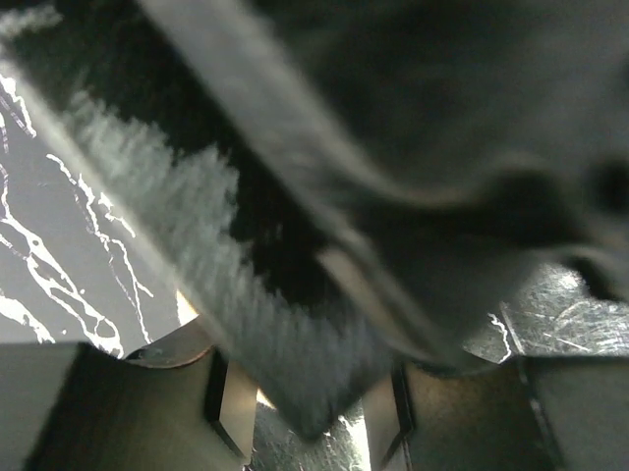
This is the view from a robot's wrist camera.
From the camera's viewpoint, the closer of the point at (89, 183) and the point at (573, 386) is the point at (573, 386).
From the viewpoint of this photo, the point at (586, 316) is 12.8 centimeters away.
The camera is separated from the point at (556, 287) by 12.8 centimeters.
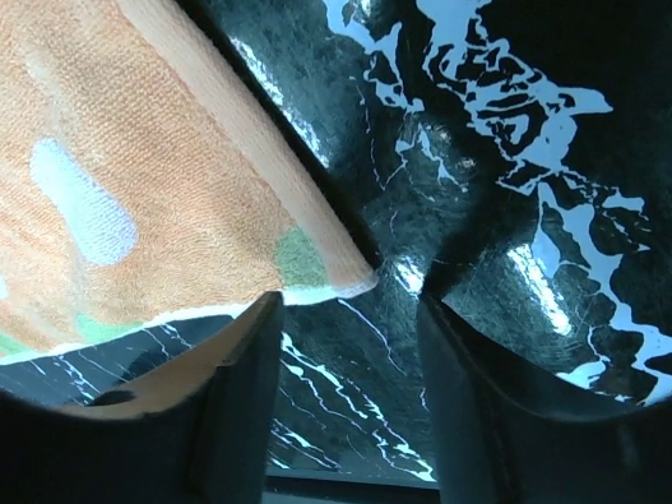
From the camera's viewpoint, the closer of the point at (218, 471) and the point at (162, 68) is the point at (218, 471).
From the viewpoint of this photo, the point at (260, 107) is 11.9 centimeters away.
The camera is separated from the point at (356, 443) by 25.2 centimeters.
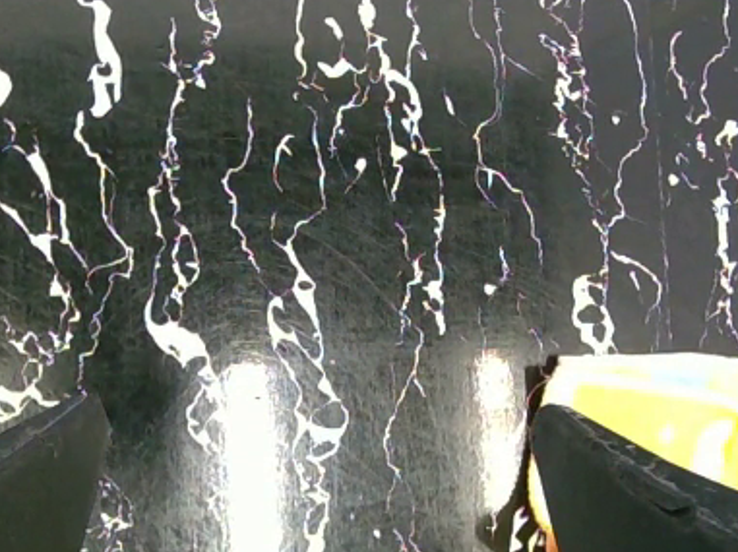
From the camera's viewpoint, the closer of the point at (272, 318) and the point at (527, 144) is the point at (272, 318).
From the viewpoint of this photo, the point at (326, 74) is 36.8 centimeters away.
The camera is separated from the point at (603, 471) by 11.5 centimeters.
